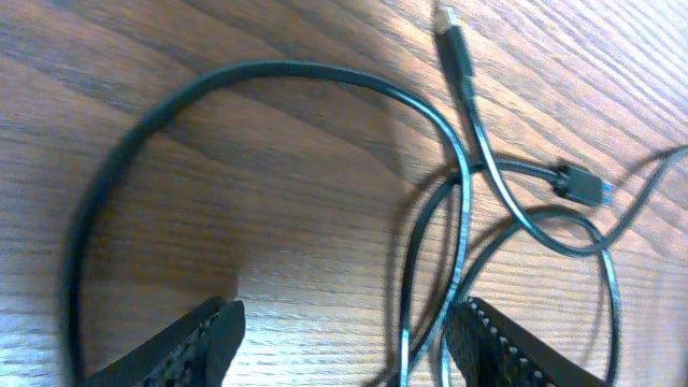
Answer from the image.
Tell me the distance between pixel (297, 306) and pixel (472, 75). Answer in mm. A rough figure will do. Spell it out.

One hundred three millimetres.

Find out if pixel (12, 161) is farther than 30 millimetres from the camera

Yes.

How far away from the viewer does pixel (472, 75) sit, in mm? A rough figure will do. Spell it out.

One hundred twenty-nine millimetres.

